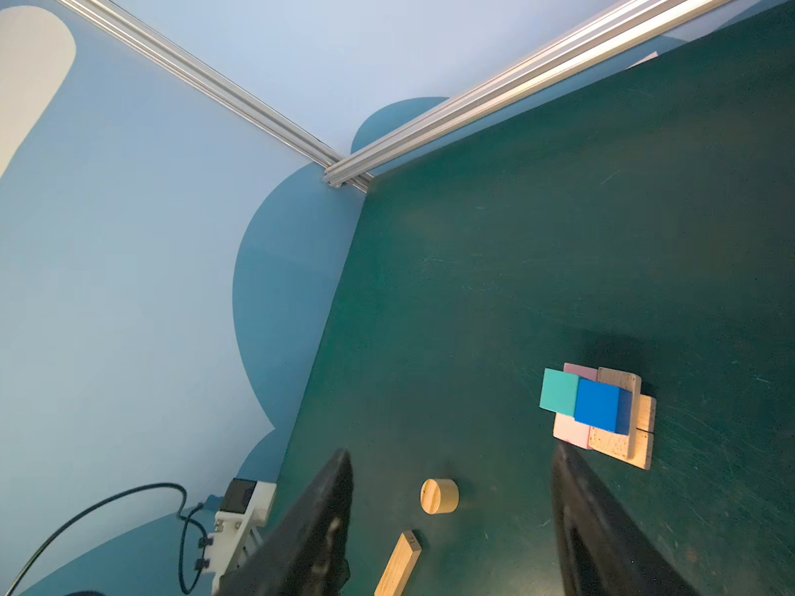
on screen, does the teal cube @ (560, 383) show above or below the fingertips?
The teal cube @ (560, 383) appears above the fingertips in the picture.
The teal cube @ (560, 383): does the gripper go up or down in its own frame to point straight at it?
You'd move down.
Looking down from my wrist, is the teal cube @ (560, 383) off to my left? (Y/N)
N
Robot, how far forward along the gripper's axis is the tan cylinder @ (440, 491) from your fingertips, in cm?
15.6 centimetres in the pointing direction.
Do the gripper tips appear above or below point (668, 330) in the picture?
The gripper tips appear below point (668, 330) in the picture.
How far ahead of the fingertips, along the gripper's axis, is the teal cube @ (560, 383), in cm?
Around 14.1 centimetres forward.
